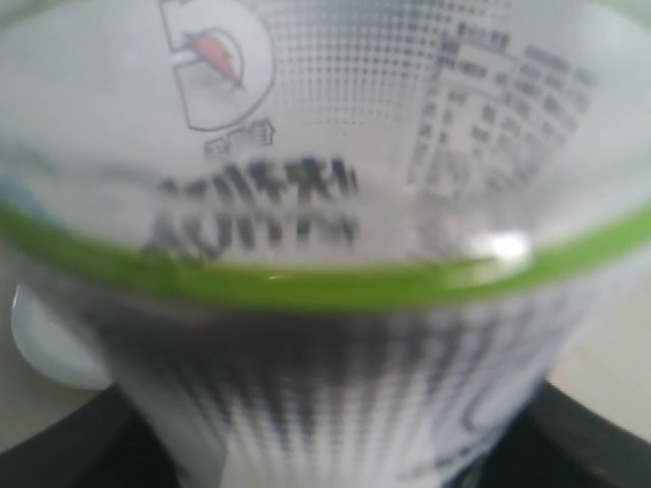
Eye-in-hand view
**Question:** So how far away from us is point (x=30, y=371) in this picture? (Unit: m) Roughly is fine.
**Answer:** About 0.17 m.

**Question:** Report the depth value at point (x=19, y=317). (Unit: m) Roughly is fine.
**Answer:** Approximately 0.18 m.

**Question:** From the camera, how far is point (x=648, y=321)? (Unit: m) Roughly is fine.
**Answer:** About 0.25 m.

